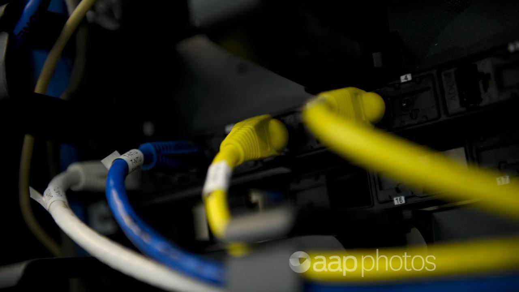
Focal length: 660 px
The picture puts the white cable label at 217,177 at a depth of 8.5 in.
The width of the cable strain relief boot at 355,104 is 0.5 in.
